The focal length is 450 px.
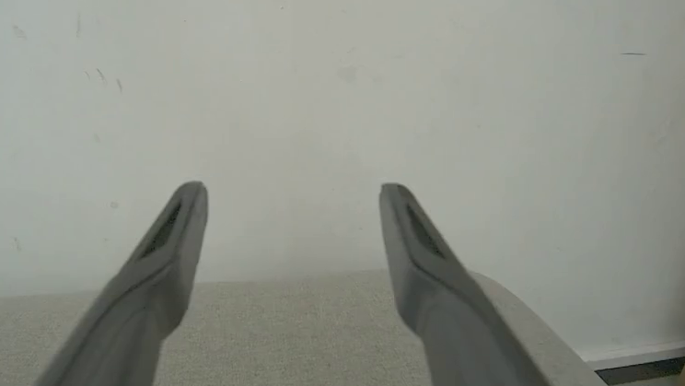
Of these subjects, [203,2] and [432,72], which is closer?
[203,2]

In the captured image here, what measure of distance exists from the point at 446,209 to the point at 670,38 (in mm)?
366

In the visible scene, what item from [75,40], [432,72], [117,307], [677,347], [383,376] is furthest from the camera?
[677,347]

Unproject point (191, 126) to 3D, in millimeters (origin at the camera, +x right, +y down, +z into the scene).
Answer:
(-179, -80, 525)

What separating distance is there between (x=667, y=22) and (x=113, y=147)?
2.345ft

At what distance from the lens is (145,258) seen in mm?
83

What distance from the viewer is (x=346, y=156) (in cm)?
58.0

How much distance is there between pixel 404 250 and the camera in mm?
93

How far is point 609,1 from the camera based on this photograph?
1.899 ft

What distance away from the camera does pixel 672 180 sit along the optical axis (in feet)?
2.315

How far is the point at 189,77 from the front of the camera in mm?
503

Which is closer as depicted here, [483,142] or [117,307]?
[117,307]

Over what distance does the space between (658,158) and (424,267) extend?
2.437ft

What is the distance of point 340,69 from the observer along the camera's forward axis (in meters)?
0.537

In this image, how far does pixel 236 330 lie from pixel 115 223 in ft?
0.841

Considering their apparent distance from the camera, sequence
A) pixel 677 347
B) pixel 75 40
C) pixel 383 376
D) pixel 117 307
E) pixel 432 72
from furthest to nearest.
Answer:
pixel 677 347, pixel 432 72, pixel 75 40, pixel 383 376, pixel 117 307

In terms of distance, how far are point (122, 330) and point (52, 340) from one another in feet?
1.264

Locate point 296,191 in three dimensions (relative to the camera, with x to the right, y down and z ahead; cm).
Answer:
(-6.0, -0.3, 58.3)

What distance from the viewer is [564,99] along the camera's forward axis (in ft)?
2.026

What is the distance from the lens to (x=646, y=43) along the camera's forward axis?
0.612 meters

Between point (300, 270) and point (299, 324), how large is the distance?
21.2 centimetres

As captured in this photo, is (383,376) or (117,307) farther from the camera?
(383,376)

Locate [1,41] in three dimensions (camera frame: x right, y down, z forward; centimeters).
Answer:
(-36.7, -16.3, 44.6)
